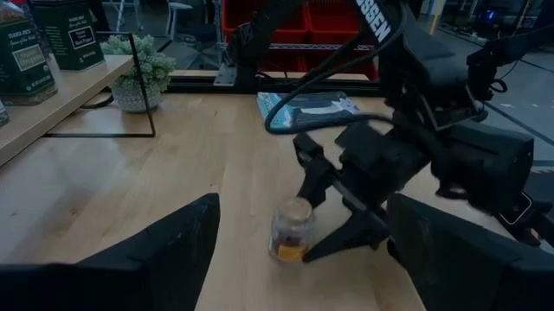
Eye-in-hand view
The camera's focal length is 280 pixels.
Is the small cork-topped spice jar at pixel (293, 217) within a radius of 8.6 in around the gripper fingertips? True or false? True.
